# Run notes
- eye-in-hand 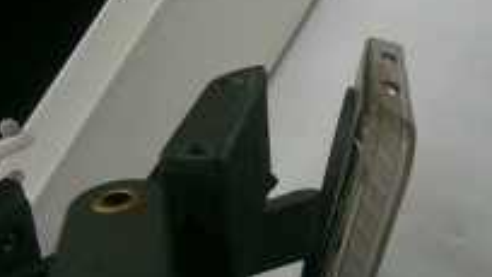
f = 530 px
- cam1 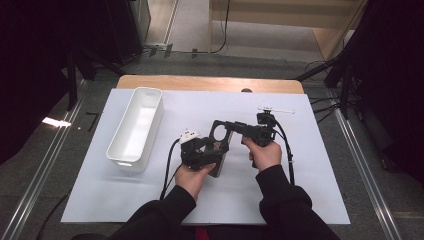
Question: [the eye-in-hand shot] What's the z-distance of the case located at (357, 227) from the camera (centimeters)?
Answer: 9.1

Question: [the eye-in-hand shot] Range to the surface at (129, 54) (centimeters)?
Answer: 31.6

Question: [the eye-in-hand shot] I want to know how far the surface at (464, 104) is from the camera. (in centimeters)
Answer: 23.7

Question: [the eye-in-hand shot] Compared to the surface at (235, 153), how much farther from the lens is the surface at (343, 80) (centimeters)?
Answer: 23.0

